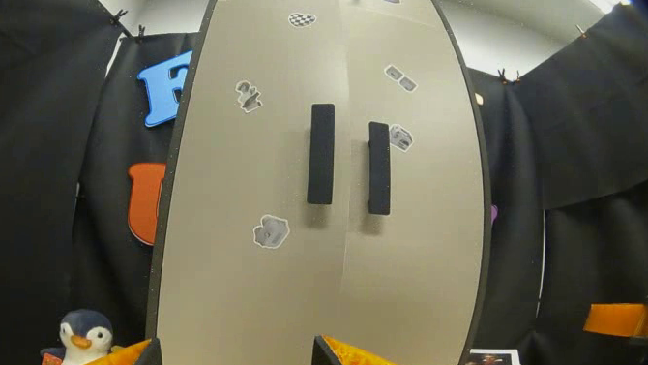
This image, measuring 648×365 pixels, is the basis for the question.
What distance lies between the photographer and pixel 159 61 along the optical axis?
1004 millimetres

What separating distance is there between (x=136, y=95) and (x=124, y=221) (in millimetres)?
534

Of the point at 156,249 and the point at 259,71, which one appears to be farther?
the point at 259,71

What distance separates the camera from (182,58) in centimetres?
98.5

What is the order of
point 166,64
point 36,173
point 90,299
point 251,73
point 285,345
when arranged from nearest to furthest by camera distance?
point 285,345
point 251,73
point 36,173
point 90,299
point 166,64

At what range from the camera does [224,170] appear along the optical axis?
0.407 m

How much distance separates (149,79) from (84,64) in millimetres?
261

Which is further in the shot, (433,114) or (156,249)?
(433,114)

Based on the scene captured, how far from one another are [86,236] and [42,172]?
0.295 meters

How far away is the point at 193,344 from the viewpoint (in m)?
0.334

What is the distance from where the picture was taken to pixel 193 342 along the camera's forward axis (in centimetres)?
33.5

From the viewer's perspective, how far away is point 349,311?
15.77 inches

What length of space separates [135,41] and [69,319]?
4.037 feet

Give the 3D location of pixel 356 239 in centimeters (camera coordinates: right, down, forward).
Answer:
(4.7, 8.8, 42.0)

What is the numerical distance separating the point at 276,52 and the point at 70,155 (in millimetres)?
771

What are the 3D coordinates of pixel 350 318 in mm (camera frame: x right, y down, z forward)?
(47, 212, 399)

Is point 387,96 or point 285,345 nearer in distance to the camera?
point 285,345

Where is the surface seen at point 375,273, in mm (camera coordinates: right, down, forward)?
(78, 142, 418)

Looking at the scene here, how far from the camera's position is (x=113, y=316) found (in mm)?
746

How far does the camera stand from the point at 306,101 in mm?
427

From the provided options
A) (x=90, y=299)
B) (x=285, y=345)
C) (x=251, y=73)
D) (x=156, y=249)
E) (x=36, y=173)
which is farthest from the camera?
(x=90, y=299)

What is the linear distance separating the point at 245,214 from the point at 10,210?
682 millimetres

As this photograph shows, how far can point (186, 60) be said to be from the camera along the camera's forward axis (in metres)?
0.985
